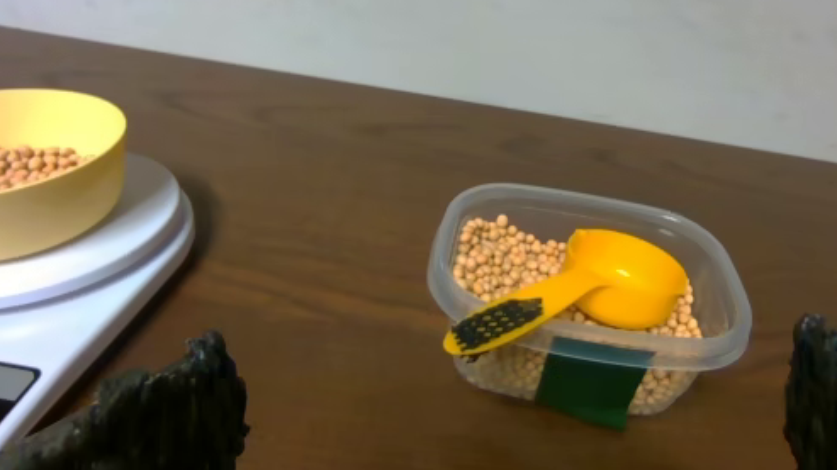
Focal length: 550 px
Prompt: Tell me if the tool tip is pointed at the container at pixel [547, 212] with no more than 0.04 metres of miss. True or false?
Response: false

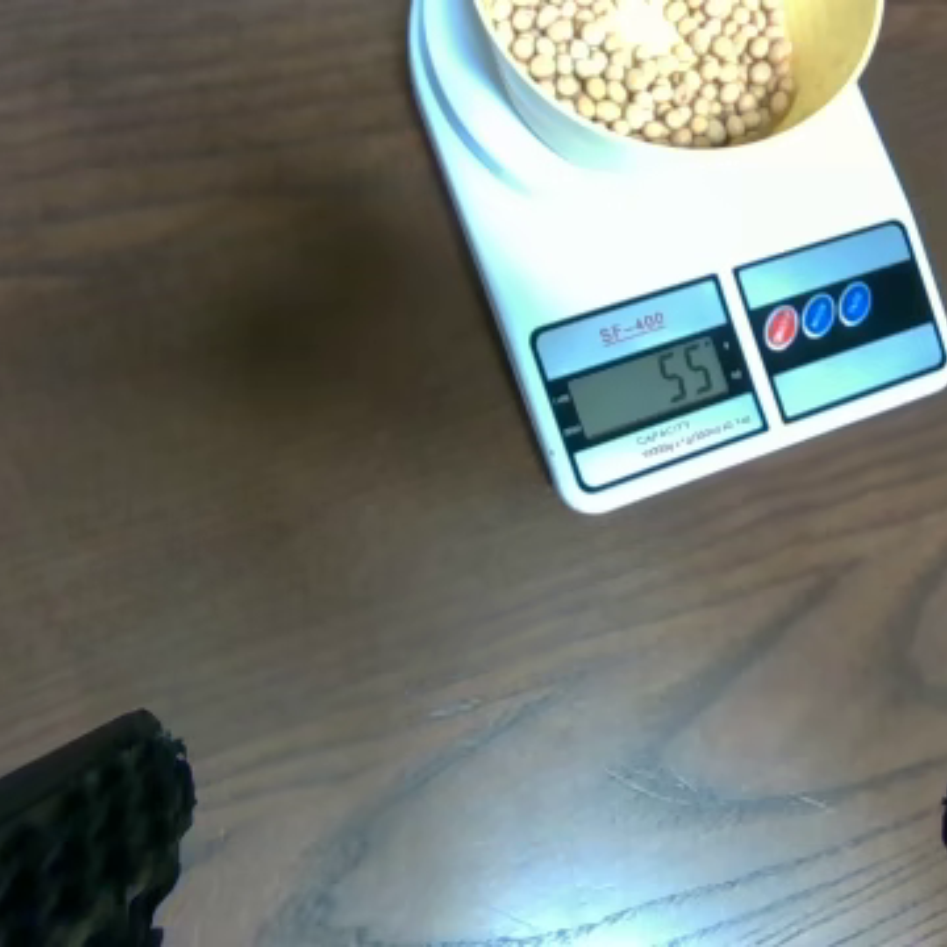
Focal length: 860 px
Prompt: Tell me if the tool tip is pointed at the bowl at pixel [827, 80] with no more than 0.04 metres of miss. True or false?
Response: false

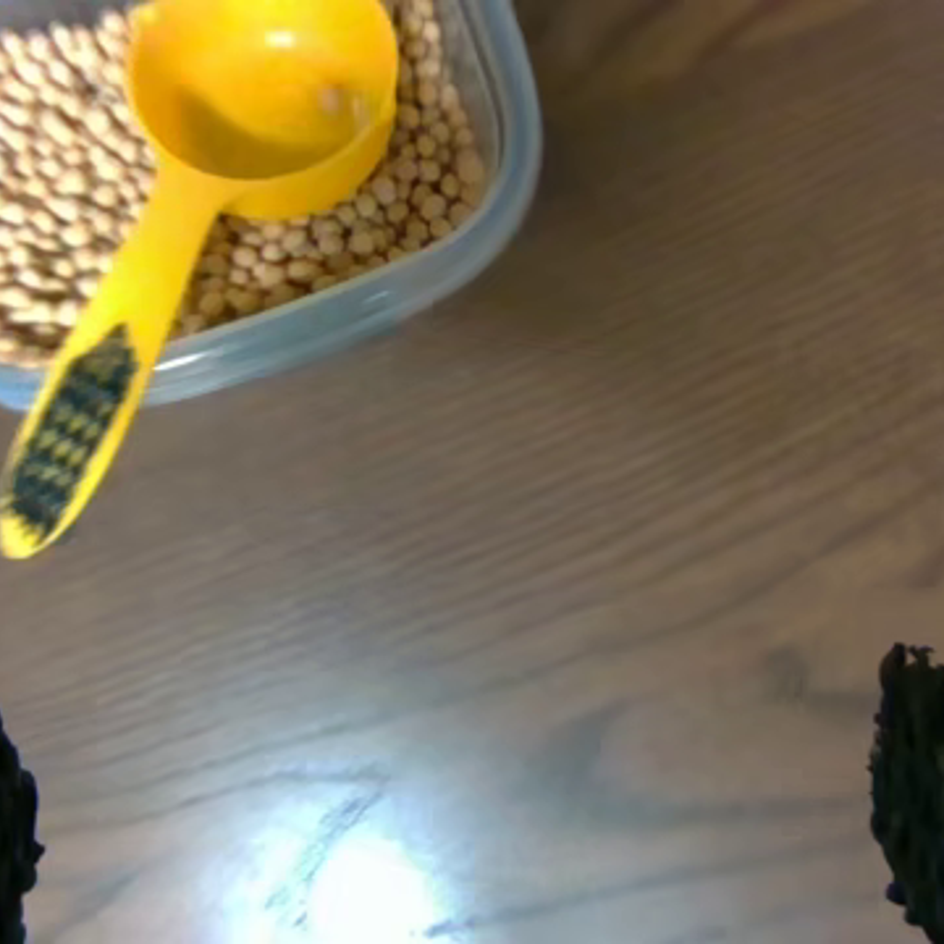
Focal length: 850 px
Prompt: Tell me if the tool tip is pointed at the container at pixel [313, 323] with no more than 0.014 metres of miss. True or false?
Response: false

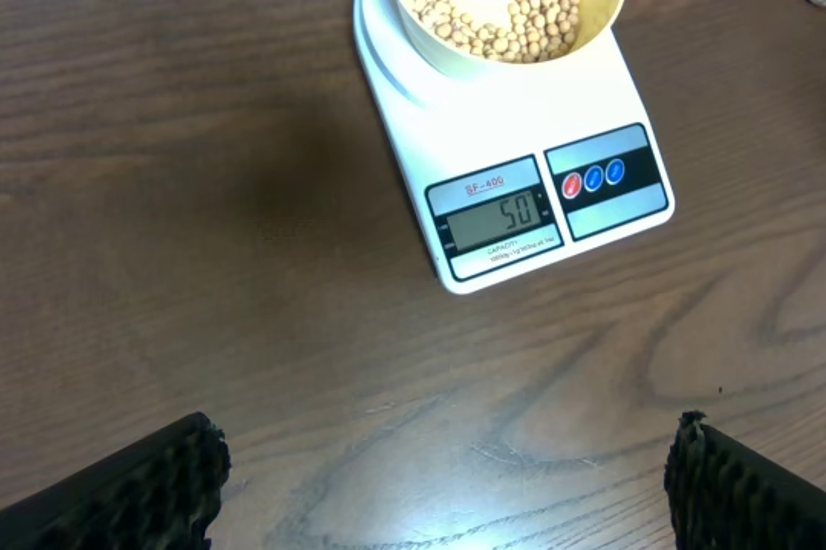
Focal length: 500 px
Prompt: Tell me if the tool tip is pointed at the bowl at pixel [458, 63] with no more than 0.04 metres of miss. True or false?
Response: false

